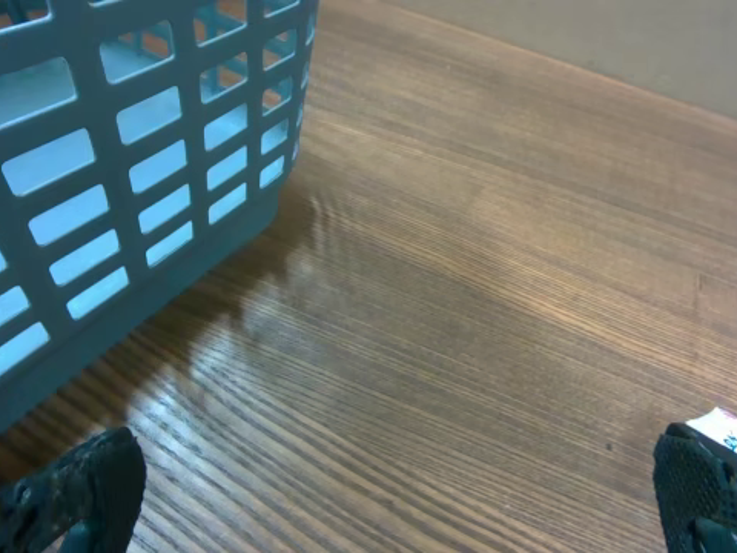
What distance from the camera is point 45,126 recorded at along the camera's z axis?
0.145 metres

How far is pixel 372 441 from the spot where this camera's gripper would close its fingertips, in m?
0.144

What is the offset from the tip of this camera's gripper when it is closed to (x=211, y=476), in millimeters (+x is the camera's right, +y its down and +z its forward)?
(-72, 52, 121)

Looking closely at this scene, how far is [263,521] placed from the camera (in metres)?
0.206

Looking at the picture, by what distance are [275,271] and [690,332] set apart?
25.5cm

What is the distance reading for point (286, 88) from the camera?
0.246 m

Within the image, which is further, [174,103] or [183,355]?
[183,355]

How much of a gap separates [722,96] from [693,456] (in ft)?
1.833

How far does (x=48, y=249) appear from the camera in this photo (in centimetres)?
17.2

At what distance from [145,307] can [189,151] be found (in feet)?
0.309

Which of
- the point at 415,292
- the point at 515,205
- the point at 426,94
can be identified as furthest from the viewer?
the point at 426,94

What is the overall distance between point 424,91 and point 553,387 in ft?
1.005

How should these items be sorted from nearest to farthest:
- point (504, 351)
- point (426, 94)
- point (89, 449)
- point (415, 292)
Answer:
point (89, 449) < point (504, 351) < point (415, 292) < point (426, 94)

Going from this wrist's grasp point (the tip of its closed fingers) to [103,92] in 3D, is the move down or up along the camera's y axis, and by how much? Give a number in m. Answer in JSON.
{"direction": "up", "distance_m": 0.089}

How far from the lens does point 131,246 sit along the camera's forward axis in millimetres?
206

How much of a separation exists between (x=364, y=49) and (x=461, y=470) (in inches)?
16.55

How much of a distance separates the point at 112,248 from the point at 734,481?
20.9 cm

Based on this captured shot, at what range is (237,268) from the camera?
0.968ft

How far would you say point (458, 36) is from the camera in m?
0.547

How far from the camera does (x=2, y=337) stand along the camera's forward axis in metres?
0.177

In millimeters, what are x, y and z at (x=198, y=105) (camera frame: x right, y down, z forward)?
(-64, -65, 193)

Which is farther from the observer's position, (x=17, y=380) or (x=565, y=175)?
(x=565, y=175)

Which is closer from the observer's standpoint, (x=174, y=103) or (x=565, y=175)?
(x=174, y=103)

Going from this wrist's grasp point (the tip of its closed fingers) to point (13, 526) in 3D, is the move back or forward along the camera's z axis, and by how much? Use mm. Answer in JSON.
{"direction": "back", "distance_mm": 26}

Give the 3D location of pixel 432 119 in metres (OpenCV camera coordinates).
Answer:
(0.055, -0.136, 0.427)

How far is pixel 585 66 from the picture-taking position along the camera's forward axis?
53.0cm

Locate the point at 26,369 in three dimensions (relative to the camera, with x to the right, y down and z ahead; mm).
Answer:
(-131, 36, 199)
